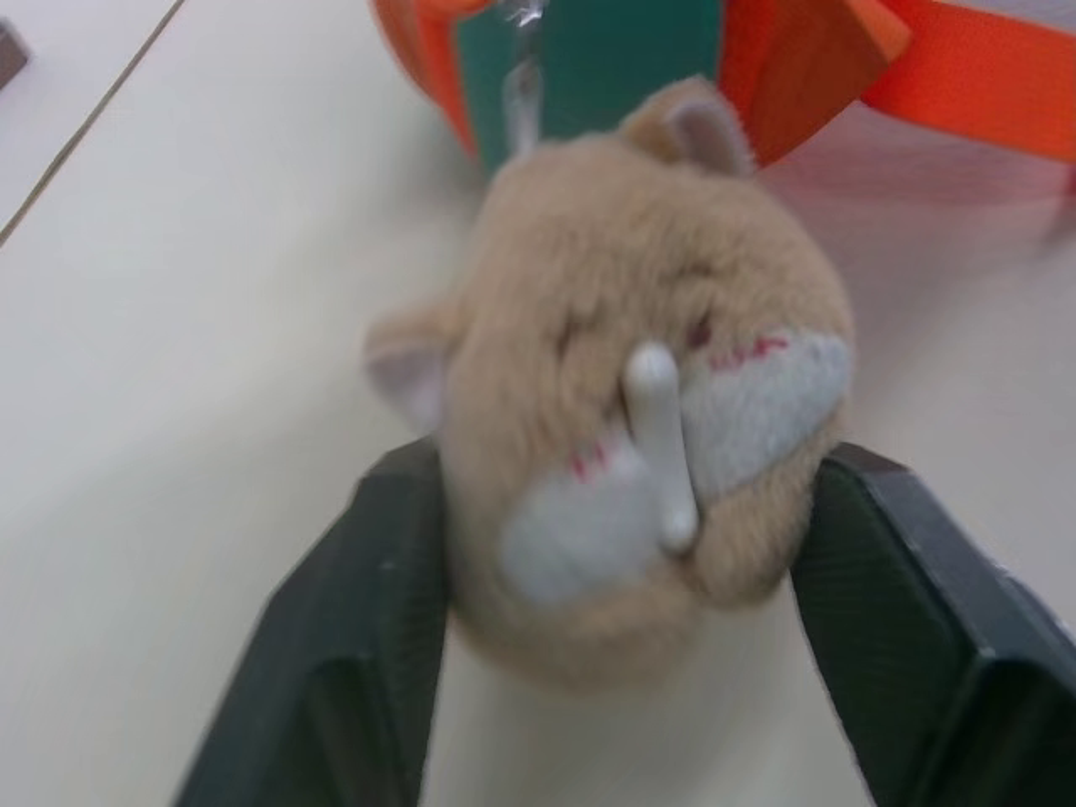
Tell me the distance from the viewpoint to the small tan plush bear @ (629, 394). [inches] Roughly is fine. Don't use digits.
three inches
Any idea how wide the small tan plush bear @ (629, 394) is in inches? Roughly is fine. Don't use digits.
two inches
